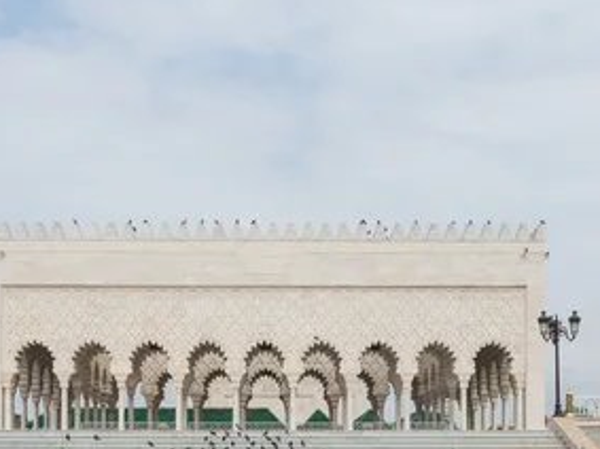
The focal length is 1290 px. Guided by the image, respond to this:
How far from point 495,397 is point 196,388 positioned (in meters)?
10.2

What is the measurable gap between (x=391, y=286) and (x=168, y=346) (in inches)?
245

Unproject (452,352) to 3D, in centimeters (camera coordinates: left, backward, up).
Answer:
(-409, -3485, -345)

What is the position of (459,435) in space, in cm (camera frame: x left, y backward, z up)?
(-302, -2464, -401)

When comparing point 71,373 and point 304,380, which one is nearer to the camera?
point 71,373

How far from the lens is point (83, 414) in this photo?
46.5 meters

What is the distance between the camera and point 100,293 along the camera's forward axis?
34760mm

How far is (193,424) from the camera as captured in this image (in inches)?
1697

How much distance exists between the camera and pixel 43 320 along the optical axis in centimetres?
3462

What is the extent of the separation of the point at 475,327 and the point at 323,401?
21965 millimetres

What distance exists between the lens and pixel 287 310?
34.9 metres

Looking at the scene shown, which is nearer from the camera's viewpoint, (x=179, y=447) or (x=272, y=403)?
(x=179, y=447)

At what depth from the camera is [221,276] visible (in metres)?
35.0

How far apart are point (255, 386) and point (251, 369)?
13.9 m

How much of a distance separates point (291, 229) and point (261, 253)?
3.40 feet

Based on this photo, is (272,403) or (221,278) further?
(272,403)

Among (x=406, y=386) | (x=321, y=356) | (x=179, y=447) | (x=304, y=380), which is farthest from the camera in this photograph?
(x=304, y=380)

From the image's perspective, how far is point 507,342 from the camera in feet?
115

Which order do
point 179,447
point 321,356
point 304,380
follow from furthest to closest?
point 304,380, point 321,356, point 179,447

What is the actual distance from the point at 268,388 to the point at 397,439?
31.4 meters

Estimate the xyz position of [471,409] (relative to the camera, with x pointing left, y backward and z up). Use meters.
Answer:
(-5.75, -43.48, -6.23)

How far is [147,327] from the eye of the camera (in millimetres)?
34754

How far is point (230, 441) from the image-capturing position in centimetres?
2519
